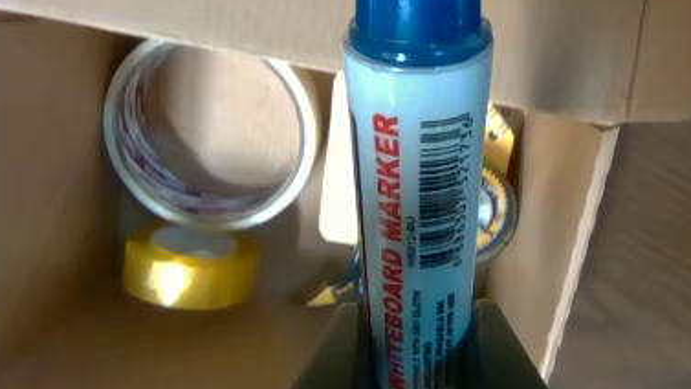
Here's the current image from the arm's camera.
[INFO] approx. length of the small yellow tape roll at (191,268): 5 centimetres
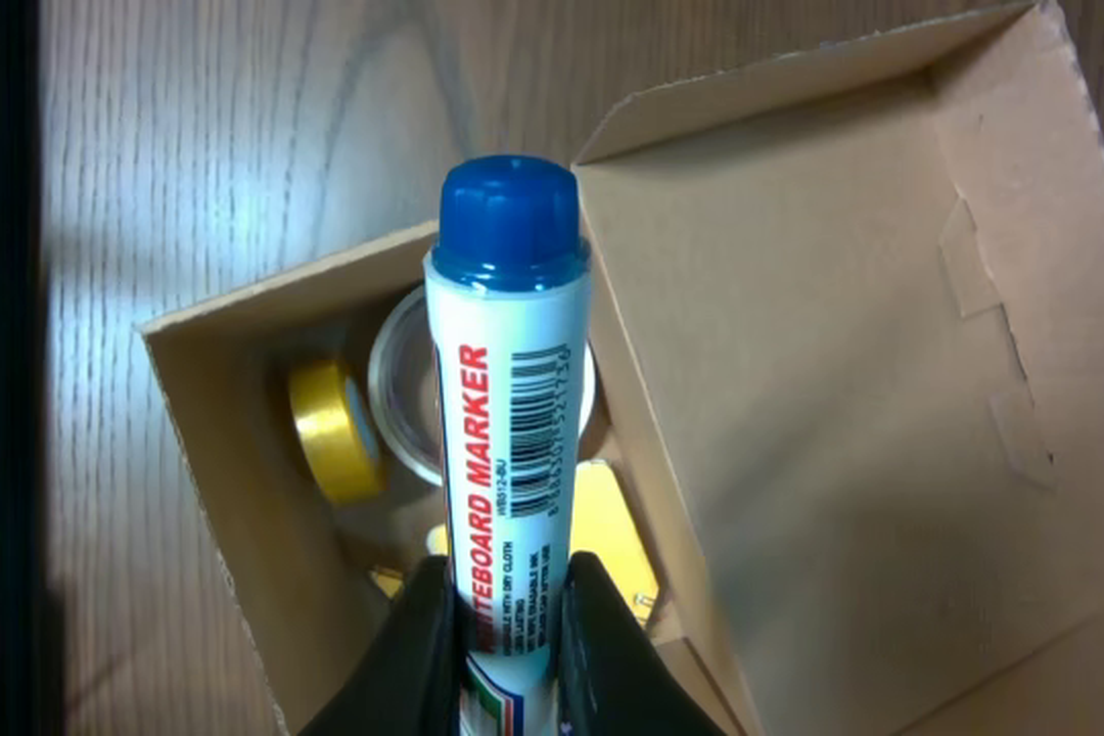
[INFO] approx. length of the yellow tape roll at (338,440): 5 centimetres
